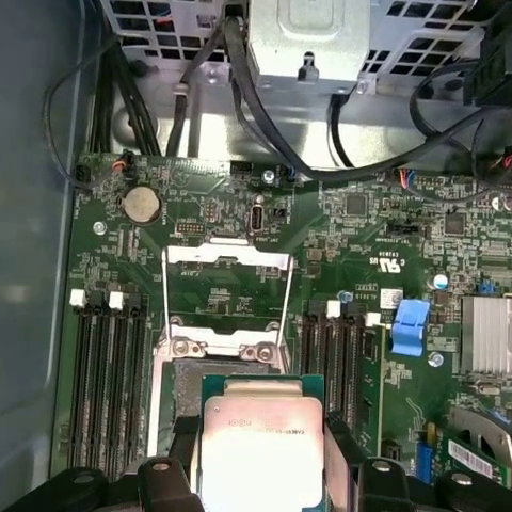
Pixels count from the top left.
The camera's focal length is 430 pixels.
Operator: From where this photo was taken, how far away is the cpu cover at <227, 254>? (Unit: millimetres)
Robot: 240 millimetres
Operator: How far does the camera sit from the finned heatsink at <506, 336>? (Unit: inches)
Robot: 9.0 inches
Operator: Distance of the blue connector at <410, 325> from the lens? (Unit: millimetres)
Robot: 236 millimetres
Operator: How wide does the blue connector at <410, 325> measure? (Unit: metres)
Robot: 0.018 metres
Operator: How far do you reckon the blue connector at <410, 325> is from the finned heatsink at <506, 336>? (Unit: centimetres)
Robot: 5.1 centimetres
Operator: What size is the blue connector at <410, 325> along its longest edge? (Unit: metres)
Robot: 0.031 metres
